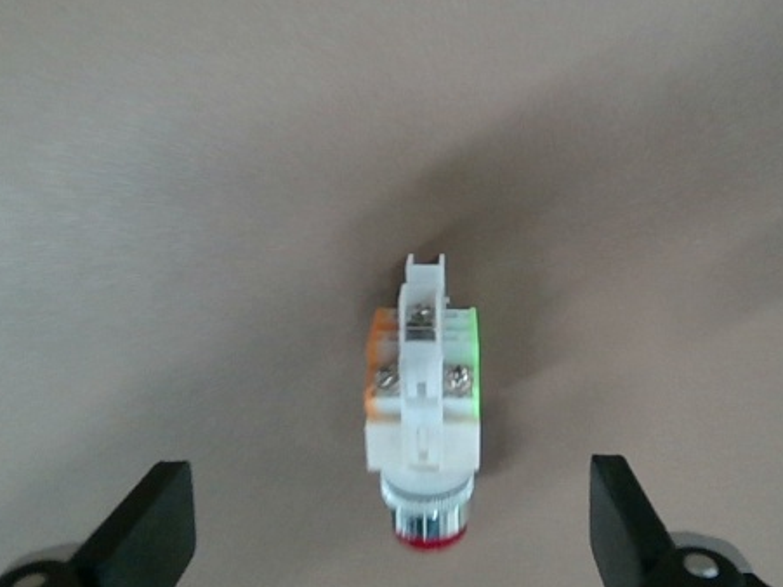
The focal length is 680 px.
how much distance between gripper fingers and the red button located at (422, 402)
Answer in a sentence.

Distance from the claw tips to the red button located at (422, 402) is estimated at 0.018 m.

